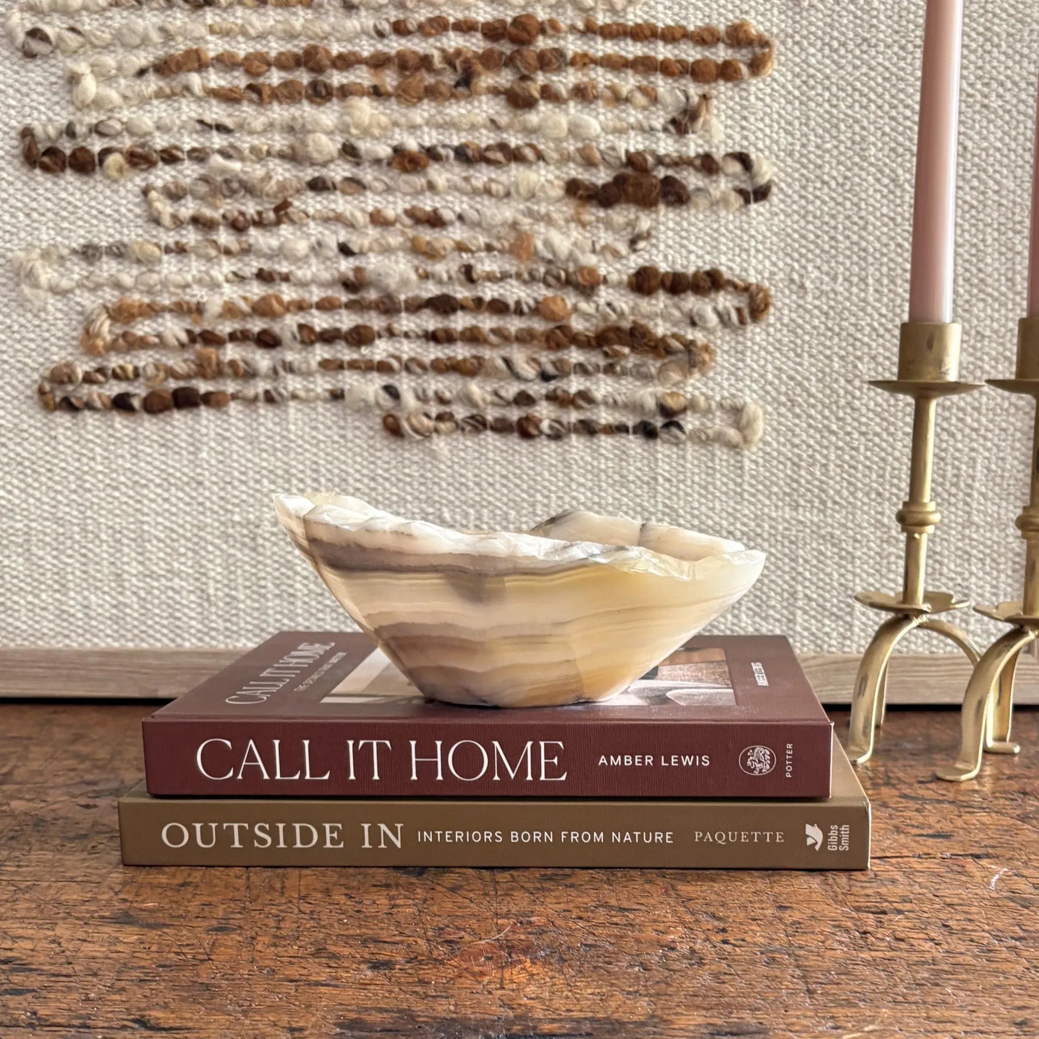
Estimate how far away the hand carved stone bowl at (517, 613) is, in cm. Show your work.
Edge pixels: (284, 528), (763, 558)
Actual size ≈ 19.6 cm
Size in pixels = sqrt((763 - 284)^2 + (558 - 528)^2) = 480 px
Focal length ≈ 1040 px
Distance from the camera = focal length * actual size / size in pixels = 1040 * 19.6 / 480 = 42.5 cm
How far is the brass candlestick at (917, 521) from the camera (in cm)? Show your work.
Edge pixels: (904, 323), (881, 722)
Actual size ≈ 20.2 cm
Size in pixels = sqrt((904 - 881)^2 + (722 - 323)^2) = 400 px
Distance from the camera = focal length * actual size / size in pixels = 1040 * 20.2 / 400 = 52.5 cm
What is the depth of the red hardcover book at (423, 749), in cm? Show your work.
Edge pixels: (141, 723), (831, 723)
Actual size ≈ 28.1 cm
Size in pixels = 831 - 141 = 690 px
Distance from the camera = focal length * actual size / size in pixels = 1040 * 28.1 / 690 = 42.4 cm
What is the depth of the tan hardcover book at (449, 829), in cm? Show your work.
Edge pixels: (118, 829), (868, 833)
Actual size ≈ 30.5 cm
Size in pixels = sqrt((868 - 118)^2 + (833 - 829)^2) = 750 px
Distance from the camera = focal length * actual size / size in pixels = 1040 * 30.5 / 750 = 42.3 cm
